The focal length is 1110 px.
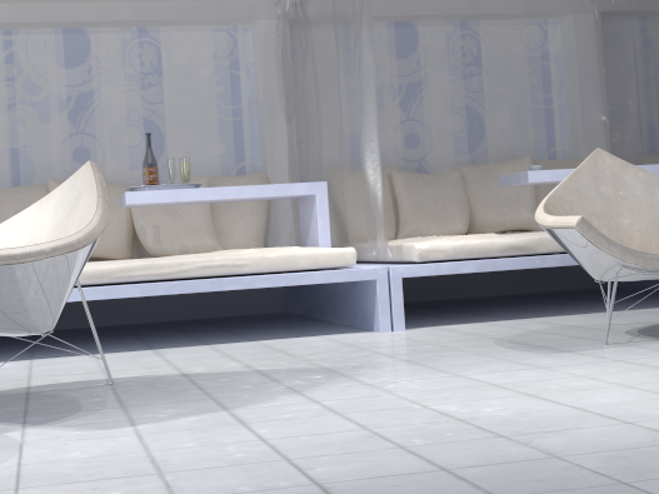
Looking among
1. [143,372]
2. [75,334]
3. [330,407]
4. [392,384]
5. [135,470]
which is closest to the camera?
[135,470]

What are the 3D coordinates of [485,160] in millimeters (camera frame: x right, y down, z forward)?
(1070, -593, 7633)

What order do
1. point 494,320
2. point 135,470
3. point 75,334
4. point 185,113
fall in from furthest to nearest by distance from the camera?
point 185,113 → point 75,334 → point 494,320 → point 135,470

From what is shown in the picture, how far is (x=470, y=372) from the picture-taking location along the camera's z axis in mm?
3500

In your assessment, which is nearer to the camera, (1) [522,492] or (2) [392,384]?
(1) [522,492]

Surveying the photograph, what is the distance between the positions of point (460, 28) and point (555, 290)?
190cm

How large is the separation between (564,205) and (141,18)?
3.39 metres

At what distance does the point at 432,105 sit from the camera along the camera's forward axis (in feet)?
24.7

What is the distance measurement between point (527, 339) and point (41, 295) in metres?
2.02

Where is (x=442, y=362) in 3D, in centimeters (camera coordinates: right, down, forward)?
(38, 39, 382)

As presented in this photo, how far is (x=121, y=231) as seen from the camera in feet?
21.9

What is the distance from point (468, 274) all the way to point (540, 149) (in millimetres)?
1079

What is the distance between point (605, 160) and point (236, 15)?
3.08 meters

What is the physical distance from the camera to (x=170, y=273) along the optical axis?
16.1ft

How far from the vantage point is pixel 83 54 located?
6952mm

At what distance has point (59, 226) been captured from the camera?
363 centimetres

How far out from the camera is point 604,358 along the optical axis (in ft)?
12.0

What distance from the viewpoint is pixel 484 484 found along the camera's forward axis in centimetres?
195

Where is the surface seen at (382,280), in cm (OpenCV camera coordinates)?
(24, 15, 512)

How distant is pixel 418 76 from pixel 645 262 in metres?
3.71

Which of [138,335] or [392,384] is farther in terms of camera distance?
[138,335]

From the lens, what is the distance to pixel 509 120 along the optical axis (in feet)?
25.2

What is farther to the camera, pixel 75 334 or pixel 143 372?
pixel 75 334
